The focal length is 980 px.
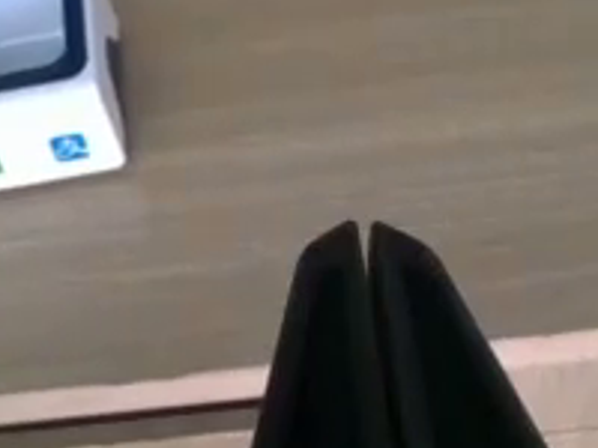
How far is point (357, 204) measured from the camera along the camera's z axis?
481mm

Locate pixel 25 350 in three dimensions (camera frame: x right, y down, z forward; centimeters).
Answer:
(-12.7, 5.9, 44.8)

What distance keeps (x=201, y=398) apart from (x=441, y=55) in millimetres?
228

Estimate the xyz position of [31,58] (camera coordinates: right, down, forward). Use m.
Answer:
(-0.130, -0.081, 0.480)

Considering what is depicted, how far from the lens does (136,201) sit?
49.6 cm

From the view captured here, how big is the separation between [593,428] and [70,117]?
1.112 feet

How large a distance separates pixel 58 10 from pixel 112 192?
9.4cm

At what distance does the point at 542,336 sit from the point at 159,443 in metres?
0.21

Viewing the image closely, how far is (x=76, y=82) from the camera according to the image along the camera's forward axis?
46.9 cm

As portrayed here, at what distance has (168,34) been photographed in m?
0.56

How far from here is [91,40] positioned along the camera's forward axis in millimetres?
483

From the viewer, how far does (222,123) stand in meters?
0.52

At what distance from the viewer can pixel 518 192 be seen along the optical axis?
0.47 meters

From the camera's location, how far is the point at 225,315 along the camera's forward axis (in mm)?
450

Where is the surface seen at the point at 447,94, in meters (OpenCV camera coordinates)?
(0.077, -0.067, 0.518)

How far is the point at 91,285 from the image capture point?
46.7 centimetres
